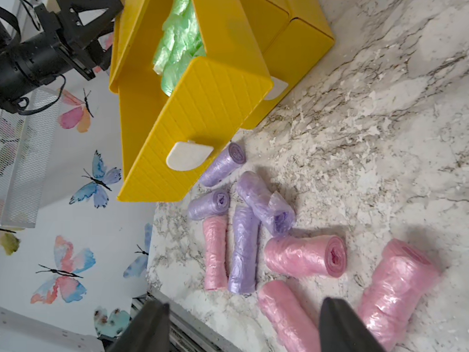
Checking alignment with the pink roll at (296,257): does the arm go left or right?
From what I can see, right.
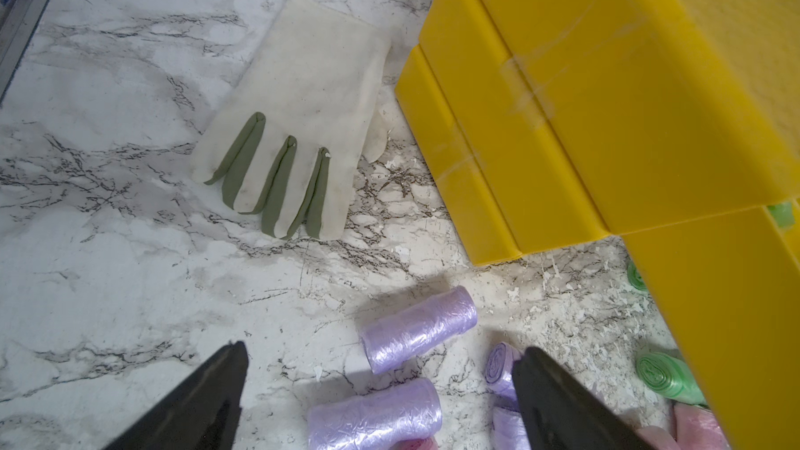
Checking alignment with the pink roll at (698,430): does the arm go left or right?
From what I can see, right.
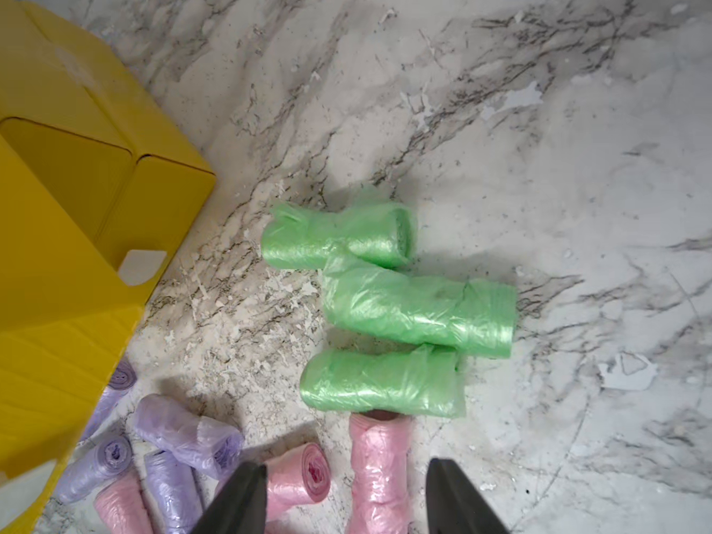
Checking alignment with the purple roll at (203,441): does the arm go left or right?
From what I can see, left.
